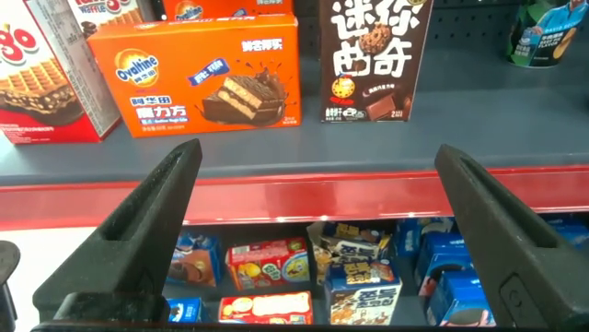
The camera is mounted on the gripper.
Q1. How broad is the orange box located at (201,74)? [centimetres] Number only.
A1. 9.7

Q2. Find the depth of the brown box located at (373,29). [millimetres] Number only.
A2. 242

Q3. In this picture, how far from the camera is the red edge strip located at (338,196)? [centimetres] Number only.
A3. 24.4

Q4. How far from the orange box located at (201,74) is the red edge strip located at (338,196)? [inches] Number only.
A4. 6.1

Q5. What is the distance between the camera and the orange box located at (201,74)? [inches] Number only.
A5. 10.1

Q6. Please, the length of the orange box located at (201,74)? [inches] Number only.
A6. 6.5

